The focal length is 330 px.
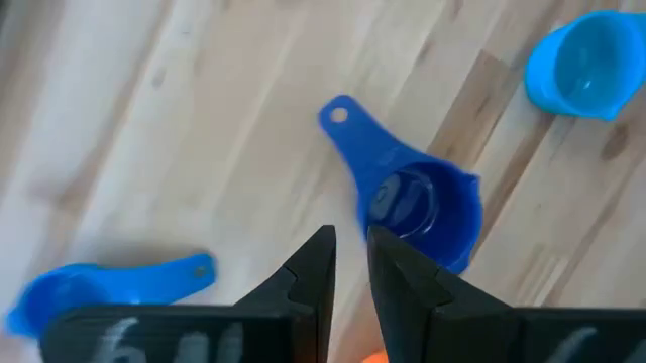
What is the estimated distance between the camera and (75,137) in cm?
24.1

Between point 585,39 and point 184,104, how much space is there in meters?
0.301

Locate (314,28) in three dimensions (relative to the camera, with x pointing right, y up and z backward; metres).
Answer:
(-0.008, 0.117, -0.244)

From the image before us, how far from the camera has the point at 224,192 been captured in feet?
0.852

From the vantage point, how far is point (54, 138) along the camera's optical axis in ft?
0.786

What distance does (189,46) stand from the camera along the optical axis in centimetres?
23.8

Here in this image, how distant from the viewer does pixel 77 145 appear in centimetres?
24.2

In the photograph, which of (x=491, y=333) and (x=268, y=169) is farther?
(x=268, y=169)

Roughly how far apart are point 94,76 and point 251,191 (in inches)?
5.52

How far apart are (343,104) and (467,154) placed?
126 mm

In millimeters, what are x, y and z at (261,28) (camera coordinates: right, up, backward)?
(-47, 115, -240)

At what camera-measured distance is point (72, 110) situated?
0.779ft

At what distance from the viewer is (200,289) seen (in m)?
0.262

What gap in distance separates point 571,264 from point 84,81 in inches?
17.30

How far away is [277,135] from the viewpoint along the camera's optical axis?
0.839 feet

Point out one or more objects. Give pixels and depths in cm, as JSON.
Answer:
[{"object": "purple cup", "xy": [419, 206], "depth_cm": 27.5}]

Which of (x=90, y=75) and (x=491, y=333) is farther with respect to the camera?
(x=90, y=75)

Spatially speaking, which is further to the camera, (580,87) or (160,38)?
(580,87)
